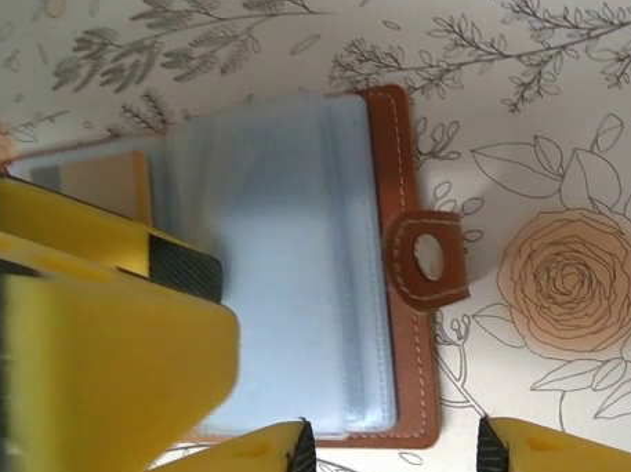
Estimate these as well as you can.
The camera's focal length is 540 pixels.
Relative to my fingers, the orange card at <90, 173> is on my left.
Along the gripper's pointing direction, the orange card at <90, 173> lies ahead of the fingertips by 0.110 m.
